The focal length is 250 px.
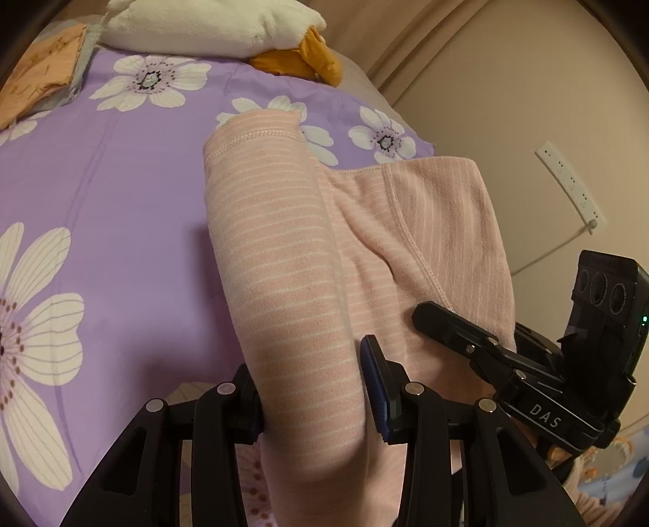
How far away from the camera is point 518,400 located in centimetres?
7.7

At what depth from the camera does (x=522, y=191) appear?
0.736m

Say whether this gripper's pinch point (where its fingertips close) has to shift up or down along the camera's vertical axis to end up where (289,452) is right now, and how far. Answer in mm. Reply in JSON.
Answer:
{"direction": "down", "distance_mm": 28}

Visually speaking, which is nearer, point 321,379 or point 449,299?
point 321,379

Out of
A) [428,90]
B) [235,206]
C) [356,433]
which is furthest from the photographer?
[428,90]

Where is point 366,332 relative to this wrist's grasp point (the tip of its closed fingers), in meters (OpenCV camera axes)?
(0.024, -0.005, 0.001)

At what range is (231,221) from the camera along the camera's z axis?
0.098m

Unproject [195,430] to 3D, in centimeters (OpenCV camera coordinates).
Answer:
(-3.7, 4.4, 5.5)

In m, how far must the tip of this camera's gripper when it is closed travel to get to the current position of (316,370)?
0.049

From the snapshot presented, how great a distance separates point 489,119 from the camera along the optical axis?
800 millimetres

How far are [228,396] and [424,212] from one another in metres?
0.143

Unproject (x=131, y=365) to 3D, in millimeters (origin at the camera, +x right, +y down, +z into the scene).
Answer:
(-136, 62, 130)

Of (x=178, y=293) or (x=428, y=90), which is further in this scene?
(x=428, y=90)

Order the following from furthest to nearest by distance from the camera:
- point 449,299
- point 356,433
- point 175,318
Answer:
point 175,318 → point 449,299 → point 356,433

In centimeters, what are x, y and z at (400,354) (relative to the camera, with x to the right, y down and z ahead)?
(4.5, 4.5, 13.6)

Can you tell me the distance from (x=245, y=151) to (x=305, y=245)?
5.9 cm

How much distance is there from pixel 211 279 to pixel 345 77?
0.938m

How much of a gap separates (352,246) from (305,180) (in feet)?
0.178

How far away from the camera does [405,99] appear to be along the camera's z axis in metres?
1.186

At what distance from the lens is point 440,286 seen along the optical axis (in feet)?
0.432

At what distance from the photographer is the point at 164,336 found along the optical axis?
15.4 centimetres

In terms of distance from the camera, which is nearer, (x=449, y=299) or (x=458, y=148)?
(x=449, y=299)

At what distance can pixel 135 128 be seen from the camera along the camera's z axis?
0.228 metres

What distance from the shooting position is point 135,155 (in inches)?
8.34

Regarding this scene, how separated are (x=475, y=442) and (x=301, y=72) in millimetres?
665

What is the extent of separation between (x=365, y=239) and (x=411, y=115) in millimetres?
1450

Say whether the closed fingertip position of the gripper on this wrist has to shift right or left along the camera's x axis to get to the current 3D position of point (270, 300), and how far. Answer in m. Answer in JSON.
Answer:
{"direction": "left", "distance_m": 0.018}
